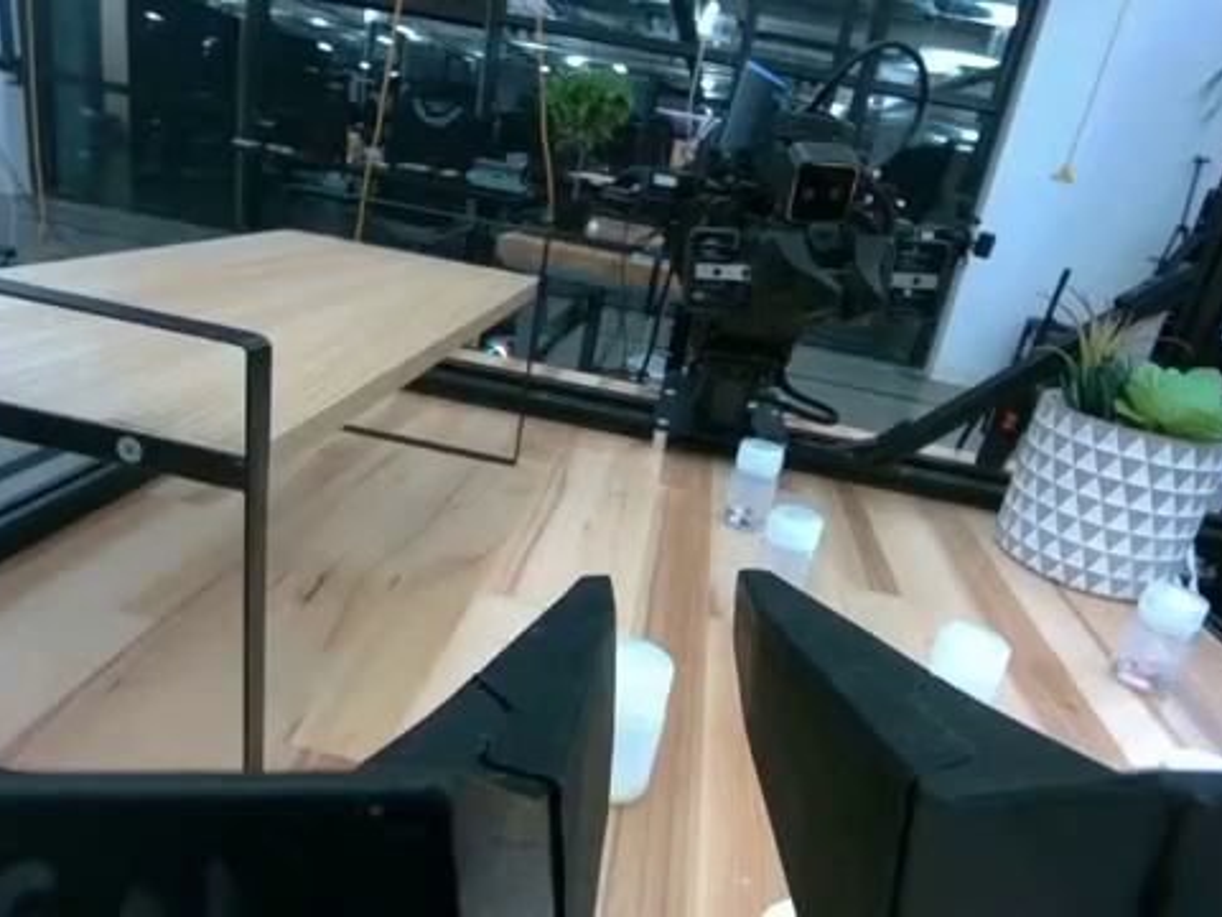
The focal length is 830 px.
Q: If the white bottle at <759, 457> were pushed directly away from the translucent bottle at <1174, 610>, would it move to the right or left in the image?
A: Left.
Q: If the image were rotated 90 degrees counterclockwise, would the translucent bottle at <1174, 610> be above or below the white bottle at <759, 457>?
A: Above.
Q: Printing this photo line by line beginning at the top, would the white bottle at <759, 457> start printing later than the translucent bottle at <1174, 610>?
A: No.
